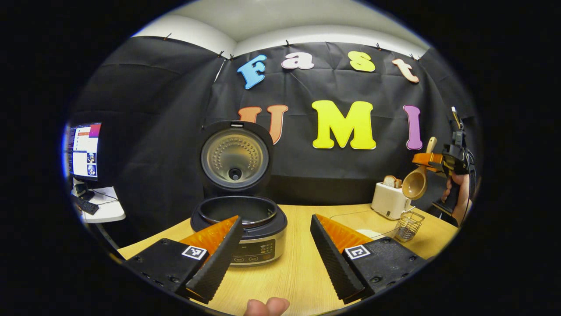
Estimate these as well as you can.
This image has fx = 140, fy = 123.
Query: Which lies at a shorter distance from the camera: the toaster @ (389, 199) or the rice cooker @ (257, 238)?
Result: the rice cooker
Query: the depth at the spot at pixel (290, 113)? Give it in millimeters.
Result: 716 millimeters
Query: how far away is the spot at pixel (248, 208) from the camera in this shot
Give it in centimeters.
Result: 35.7 centimeters
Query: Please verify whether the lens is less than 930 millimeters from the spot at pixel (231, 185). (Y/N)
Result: Y
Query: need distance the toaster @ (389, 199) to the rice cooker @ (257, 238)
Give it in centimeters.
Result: 54.5 centimeters
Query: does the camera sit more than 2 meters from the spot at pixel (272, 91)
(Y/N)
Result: N
